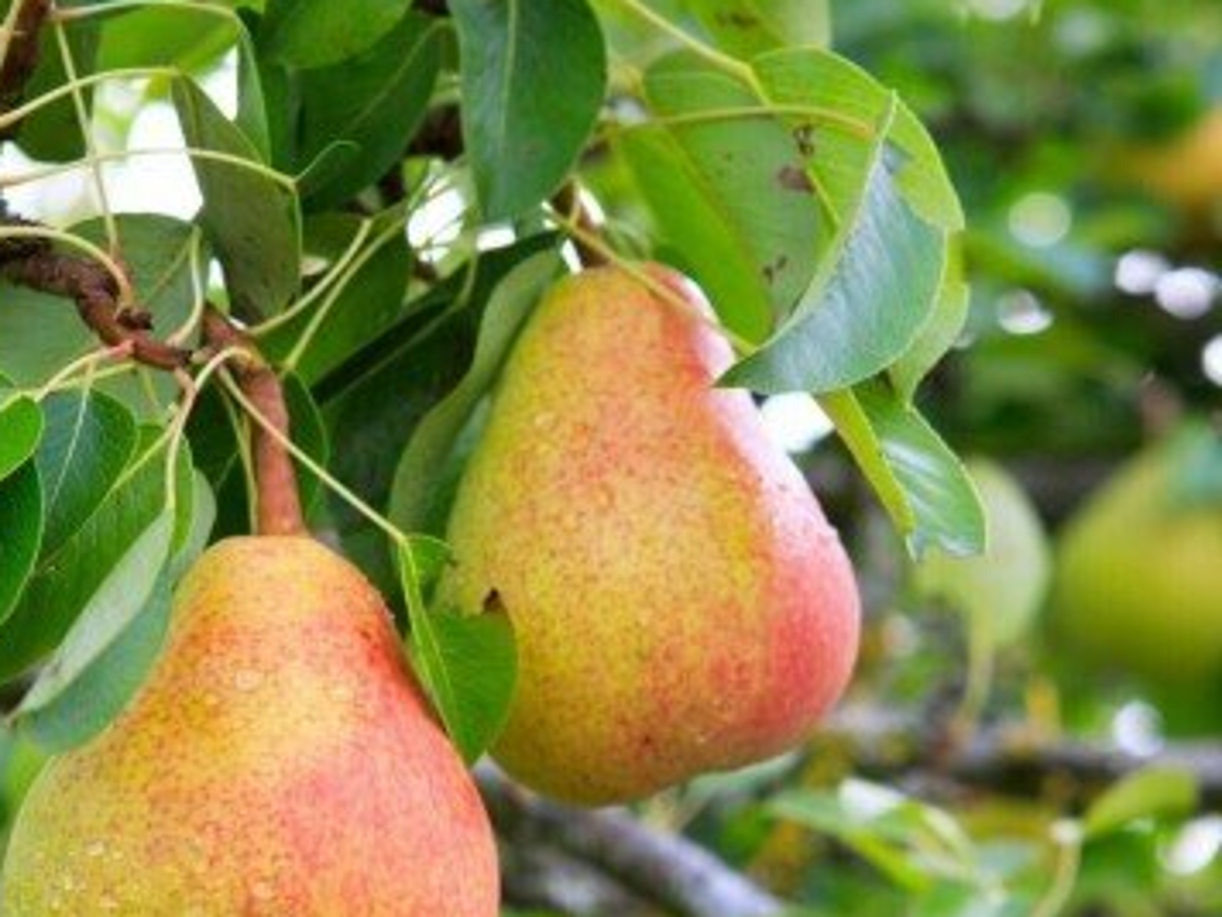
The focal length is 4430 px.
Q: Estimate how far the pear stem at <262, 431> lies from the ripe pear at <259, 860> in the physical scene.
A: 10.0 centimetres.
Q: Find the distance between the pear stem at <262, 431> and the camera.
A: 74.0 centimetres.
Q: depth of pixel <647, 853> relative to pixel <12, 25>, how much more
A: 41.2 centimetres.
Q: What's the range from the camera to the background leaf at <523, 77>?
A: 77.3 centimetres.
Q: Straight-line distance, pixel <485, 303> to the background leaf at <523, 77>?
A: 4.8 centimetres.
